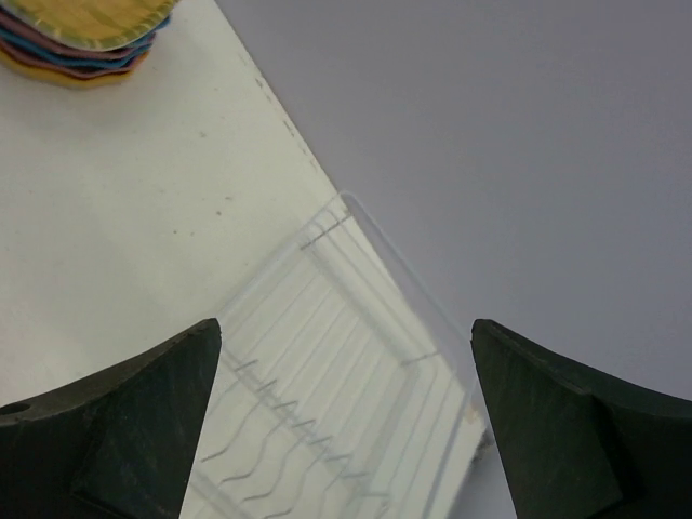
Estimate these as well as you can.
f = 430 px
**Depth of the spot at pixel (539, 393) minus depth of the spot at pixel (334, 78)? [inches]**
Approx. -19.1 in.

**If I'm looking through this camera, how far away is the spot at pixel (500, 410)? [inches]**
Approx. 4.8 in.

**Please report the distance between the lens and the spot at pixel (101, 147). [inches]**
Approx. 18.0 in.

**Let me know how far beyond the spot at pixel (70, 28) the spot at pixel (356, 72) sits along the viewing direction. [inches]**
Approx. 7.4 in.

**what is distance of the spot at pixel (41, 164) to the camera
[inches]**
Approx. 16.4 in.

